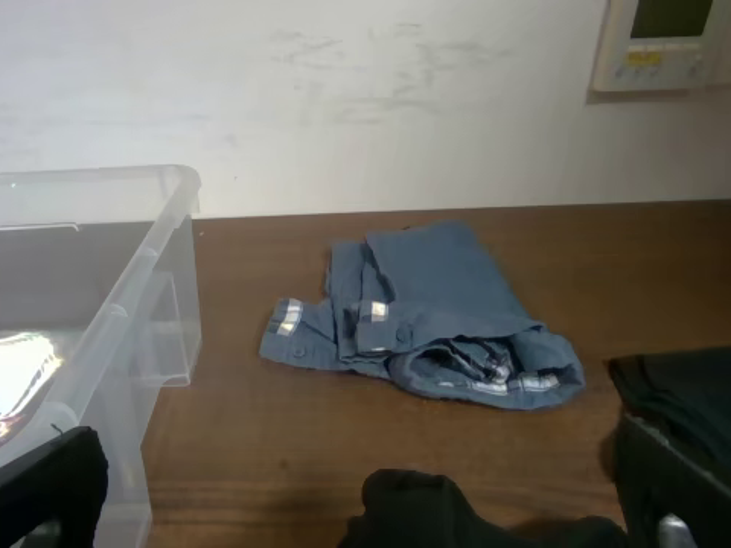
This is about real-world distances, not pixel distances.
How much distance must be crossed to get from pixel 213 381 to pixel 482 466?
191 mm

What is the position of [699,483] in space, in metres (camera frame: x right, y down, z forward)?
(0.046, 0.029, 0.070)

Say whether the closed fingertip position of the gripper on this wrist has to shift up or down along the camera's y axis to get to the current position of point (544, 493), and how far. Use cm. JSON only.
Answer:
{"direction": "down", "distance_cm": 8.8}

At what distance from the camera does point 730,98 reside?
611mm

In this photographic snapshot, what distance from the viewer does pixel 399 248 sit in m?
0.49

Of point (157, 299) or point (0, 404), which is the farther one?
point (0, 404)

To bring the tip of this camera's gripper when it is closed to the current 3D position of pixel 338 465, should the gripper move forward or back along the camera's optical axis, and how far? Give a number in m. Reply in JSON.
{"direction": "forward", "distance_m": 0.198}

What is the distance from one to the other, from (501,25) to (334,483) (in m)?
0.50

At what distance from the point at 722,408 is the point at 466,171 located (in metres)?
0.38

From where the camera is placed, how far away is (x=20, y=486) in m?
0.07

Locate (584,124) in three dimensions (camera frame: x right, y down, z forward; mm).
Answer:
(262, -181, 607)

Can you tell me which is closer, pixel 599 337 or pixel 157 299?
pixel 157 299

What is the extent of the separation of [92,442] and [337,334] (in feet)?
0.97

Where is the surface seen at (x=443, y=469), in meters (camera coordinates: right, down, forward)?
(0.046, 0.115, 0.292)

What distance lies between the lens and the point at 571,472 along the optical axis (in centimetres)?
29.3

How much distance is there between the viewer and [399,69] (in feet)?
1.81

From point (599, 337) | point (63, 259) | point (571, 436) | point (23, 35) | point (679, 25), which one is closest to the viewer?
point (571, 436)

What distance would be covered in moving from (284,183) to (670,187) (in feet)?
1.65

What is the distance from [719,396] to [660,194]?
41.3 cm

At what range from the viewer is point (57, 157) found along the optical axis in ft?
1.84

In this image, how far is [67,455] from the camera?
0.08 meters

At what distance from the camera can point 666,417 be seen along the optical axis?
31.7 cm

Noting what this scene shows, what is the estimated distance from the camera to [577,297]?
1.511ft

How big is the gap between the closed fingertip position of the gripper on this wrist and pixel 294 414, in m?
0.24

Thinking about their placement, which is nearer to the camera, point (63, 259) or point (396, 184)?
point (63, 259)

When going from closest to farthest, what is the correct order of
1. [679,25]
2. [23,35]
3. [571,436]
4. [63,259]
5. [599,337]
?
[571,436]
[63,259]
[599,337]
[23,35]
[679,25]

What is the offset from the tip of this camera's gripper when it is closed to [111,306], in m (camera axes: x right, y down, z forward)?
(-0.104, -0.020, 0.113)
